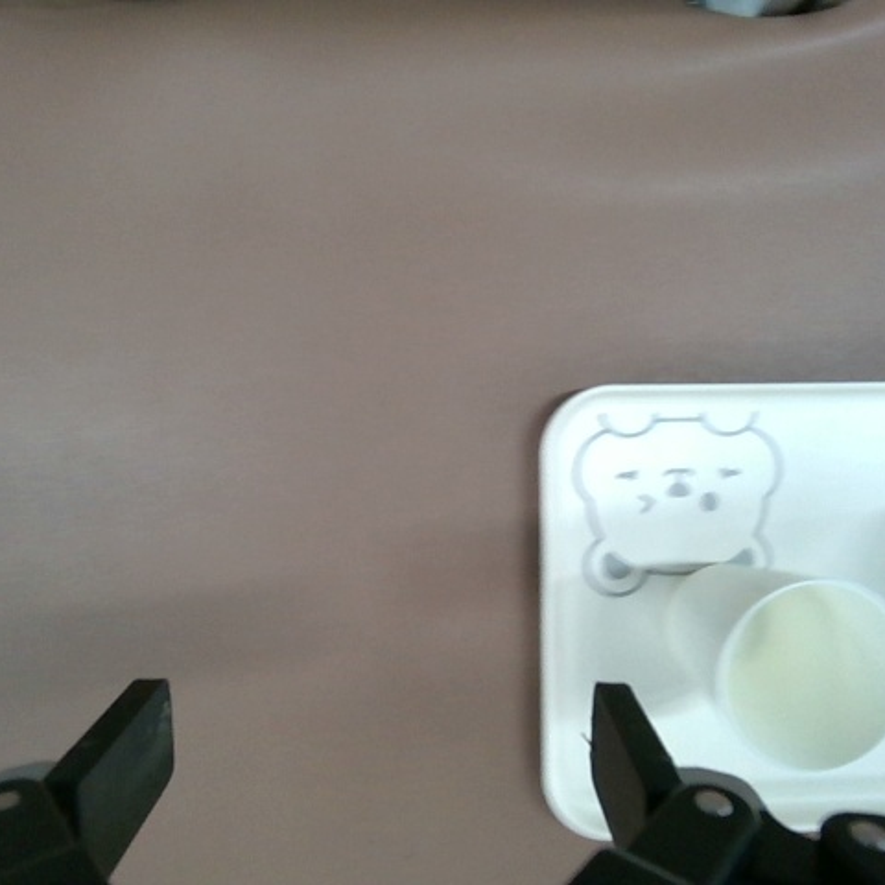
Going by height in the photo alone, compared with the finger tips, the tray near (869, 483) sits higher.
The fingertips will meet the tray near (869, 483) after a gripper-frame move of 9 inches right, 1 inch up and 8 inches forward.
